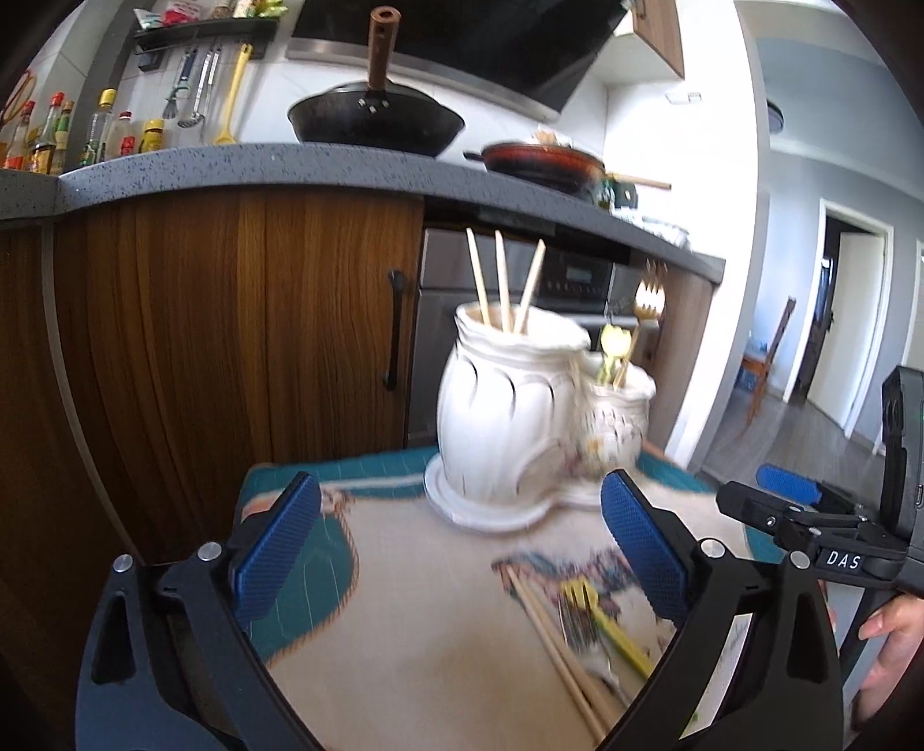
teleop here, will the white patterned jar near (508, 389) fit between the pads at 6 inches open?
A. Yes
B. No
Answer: A. Yes
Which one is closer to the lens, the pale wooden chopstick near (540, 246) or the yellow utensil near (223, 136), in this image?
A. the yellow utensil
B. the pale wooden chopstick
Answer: B. the pale wooden chopstick
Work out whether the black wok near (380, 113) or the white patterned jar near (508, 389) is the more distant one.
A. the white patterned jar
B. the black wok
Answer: B. the black wok
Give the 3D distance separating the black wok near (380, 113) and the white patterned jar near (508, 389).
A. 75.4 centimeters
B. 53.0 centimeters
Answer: B. 53.0 centimeters
